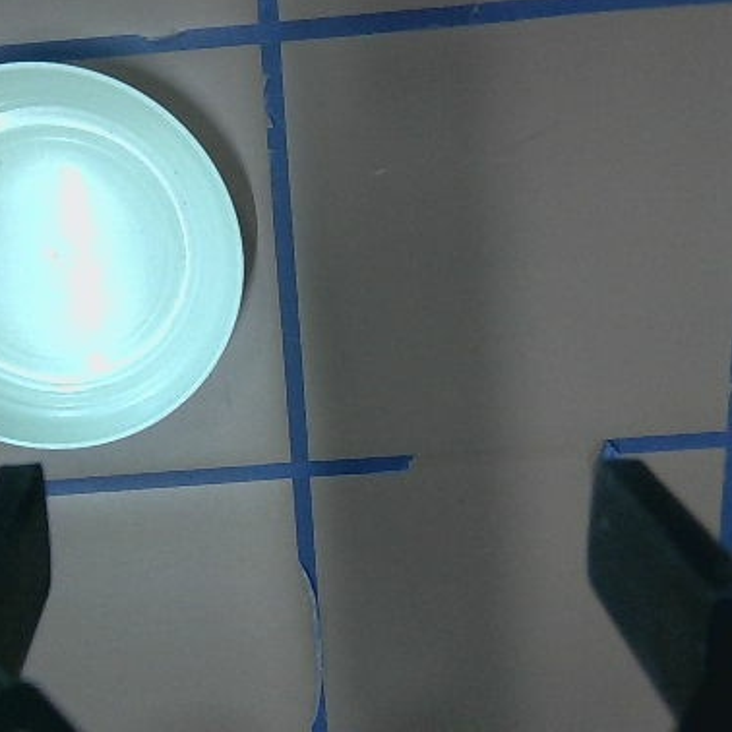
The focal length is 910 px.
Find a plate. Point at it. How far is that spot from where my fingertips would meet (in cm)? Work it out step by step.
Where the fingertips would meet: at (316, 483), depth ≈ 15.9 cm
Plate: at (45, 256), depth ≈ 46.8 cm
Ahead = object depth - fingertip depth = 46.8 - 15.9 = 30.9 cm
Right of the fingertips ≈ -11.8 cm
Down from the fingertips ≈ -4.2 cm
Distance = √(ahead² + right² + down²) = √(30.9² + (-11.8)² + (-4.2)²) = 33.3 cm
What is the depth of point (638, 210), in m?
0.463
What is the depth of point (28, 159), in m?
0.454
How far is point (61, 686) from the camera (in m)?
0.549
